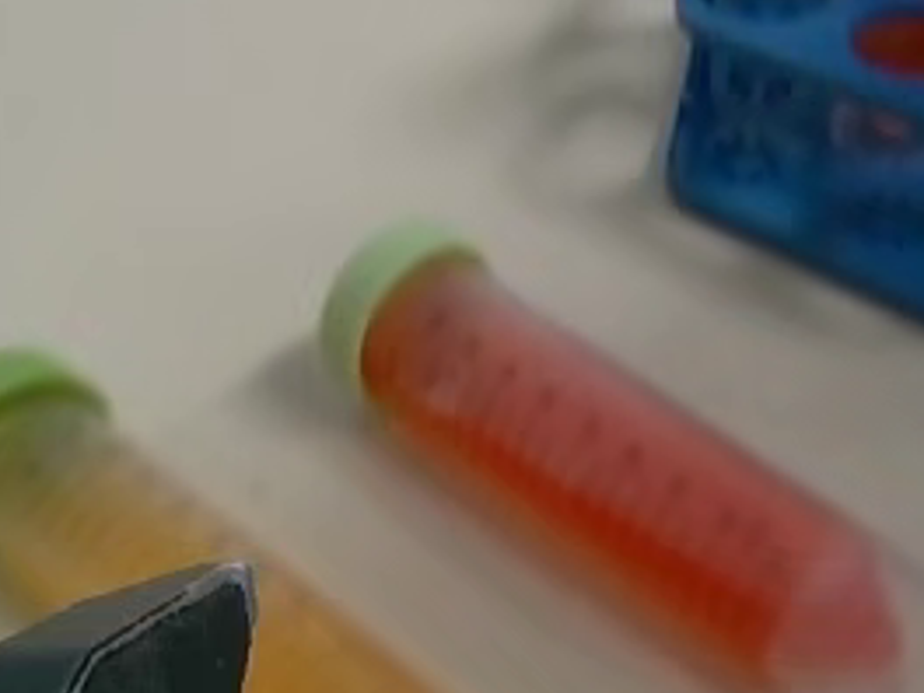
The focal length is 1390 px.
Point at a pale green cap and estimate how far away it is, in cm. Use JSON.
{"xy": [400, 250], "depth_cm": 23.0}
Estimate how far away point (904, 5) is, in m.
0.262
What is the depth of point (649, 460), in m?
0.201
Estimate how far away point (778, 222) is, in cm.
26.9
